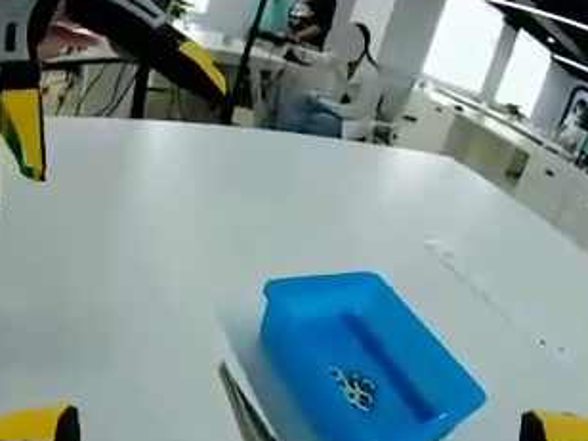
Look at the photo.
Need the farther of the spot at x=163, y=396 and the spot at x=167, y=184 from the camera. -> The spot at x=167, y=184.
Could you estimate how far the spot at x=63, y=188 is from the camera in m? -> About 0.45 meters.
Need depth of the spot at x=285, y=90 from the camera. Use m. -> About 2.37 meters.
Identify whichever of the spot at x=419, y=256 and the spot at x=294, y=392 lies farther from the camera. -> The spot at x=419, y=256.
